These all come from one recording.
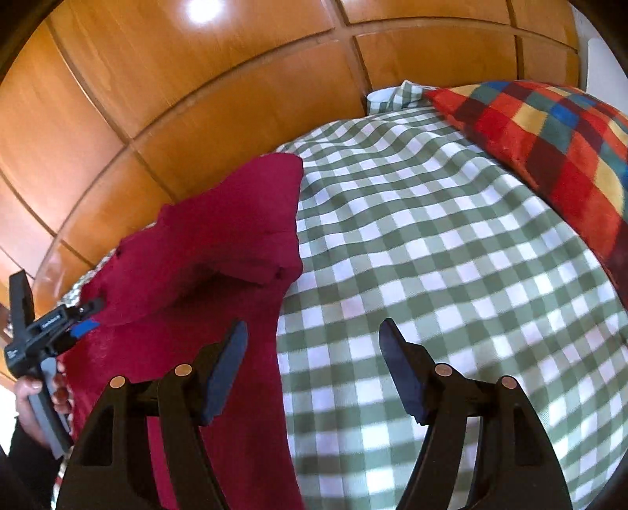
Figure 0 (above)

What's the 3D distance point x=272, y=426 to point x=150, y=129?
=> 42.7 centimeters
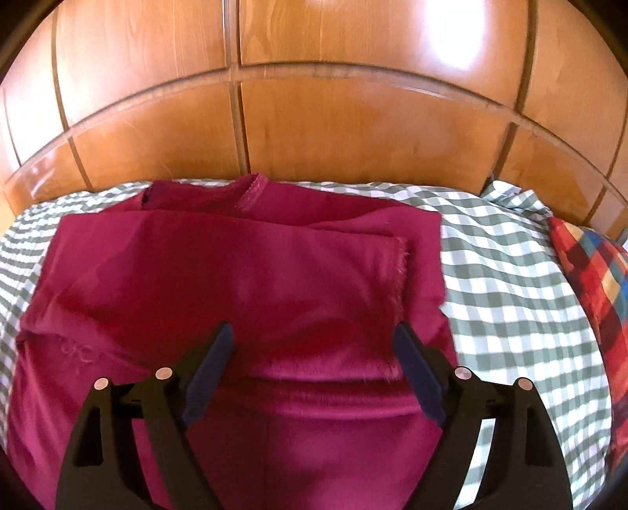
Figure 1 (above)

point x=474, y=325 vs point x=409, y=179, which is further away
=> Point x=409, y=179 is the farther one.
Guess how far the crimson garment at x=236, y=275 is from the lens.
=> It's roughly 14.3 centimeters from the lens.
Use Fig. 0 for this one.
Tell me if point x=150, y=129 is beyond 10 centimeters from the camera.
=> yes
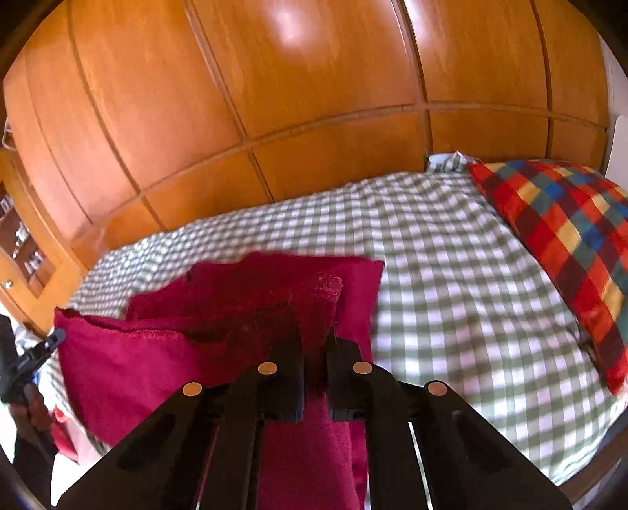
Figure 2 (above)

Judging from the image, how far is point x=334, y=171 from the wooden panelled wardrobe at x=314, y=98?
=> roughly 17.1 centimeters
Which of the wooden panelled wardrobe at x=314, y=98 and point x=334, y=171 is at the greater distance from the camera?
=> It would be point x=334, y=171.
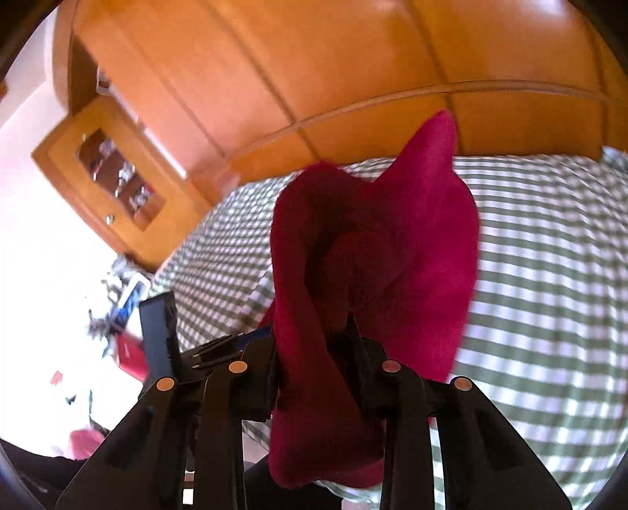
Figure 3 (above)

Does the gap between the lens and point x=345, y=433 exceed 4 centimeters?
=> yes
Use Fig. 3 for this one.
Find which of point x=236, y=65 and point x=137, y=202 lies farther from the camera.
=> Probably point x=137, y=202.
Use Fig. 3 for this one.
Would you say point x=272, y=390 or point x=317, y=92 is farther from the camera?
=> The farther one is point x=317, y=92.
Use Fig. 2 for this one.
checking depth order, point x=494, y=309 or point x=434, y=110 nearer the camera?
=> Point x=494, y=309 is closest.
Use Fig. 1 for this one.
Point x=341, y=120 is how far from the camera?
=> About 26.5 centimeters from the camera.
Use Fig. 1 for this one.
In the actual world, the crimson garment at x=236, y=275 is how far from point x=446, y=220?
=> About 21.2 centimeters, straight-line.
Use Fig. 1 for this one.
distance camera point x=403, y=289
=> Roughly 13.7 centimeters from the viewpoint.
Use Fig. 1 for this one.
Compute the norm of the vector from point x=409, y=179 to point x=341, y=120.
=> Best guess: 13.1 centimeters.
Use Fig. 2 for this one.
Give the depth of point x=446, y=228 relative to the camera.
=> Depth: 31.4 centimeters.
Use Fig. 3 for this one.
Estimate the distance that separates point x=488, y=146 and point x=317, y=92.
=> Best guess: 39.5 centimeters.
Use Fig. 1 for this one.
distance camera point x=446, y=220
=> Looks like 22.5 centimeters.
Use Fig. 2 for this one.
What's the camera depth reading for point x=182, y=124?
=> The camera is 43.4 centimeters from point x=182, y=124.
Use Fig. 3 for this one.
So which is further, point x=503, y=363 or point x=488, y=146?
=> Point x=488, y=146 is the farther one.
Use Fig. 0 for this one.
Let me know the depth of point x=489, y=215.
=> I'd say 15.4 centimeters.
